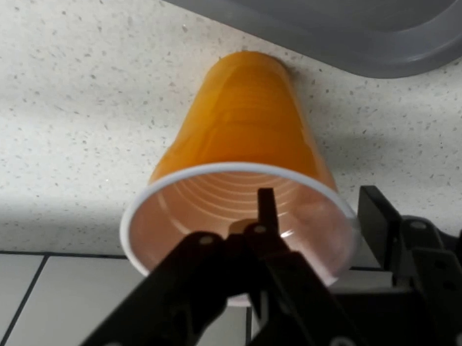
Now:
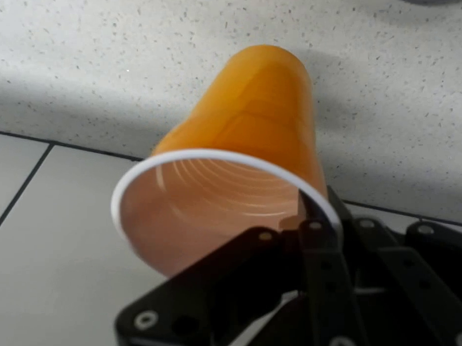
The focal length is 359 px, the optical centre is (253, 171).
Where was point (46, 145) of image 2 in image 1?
[41, 257]
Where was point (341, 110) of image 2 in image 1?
[337, 185]
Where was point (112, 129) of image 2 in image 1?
[104, 233]
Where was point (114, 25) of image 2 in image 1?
[84, 142]
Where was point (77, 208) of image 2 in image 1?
[76, 326]
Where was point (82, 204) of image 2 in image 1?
[80, 321]
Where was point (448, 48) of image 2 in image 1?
[439, 111]
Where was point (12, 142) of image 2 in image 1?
[6, 260]
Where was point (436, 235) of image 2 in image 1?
on the gripper
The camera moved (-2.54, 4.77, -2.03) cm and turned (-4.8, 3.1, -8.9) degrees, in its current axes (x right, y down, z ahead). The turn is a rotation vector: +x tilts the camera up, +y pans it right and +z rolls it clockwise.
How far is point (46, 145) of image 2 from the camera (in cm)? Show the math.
Same point in image 1: (41, 257)
Lens distortion: small
Without the rotation = (41, 257) rotated by (4.8, -3.1, 8.9) degrees = (8, 192)
Disparity in y = 192 - 145 = 47 px
Pixels from centre = 192 - 171 = 21 px
Depth = (focal length * move down - pixels from centre * move ahead) / disparity = (359 * 4.77 - 21 * (-2.03)) / 47 = (1712.43 - (-42.63)) / 47 = 1755.06 / 47 = 37.3 cm
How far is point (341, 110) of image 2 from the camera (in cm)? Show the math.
Same point in image 1: (337, 185)
Lens distortion: small
Without the rotation = (337, 185) rotated by (4.8, -3.1, 8.9) degrees = (316, 166)
Disparity in y = 166 - 110 = 56 px
Pixels from centre = 166 - 171 = -5 px
Depth = (focal length * move down - pixels from centre * move ahead) / disparity = (359 * 4.77 - (-5) * (-2.03)) / 56 = (1712.43 - 10.15) / 56 = 1702.28 / 56 = 30.4 cm
